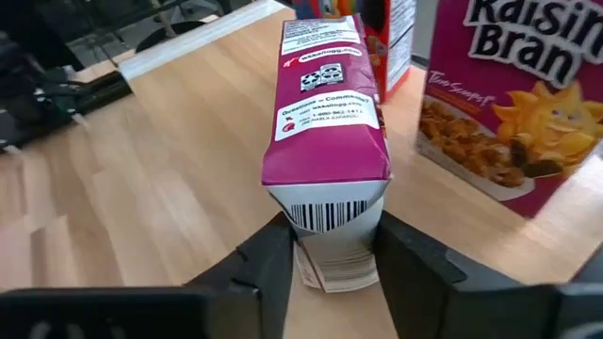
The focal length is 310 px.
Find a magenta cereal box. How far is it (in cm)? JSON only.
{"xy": [325, 170], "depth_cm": 7.8}
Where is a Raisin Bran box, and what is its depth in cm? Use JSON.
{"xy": [512, 127], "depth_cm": 12.9}
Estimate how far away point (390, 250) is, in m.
0.086
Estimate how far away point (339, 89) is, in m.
0.093
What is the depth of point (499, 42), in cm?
11.6
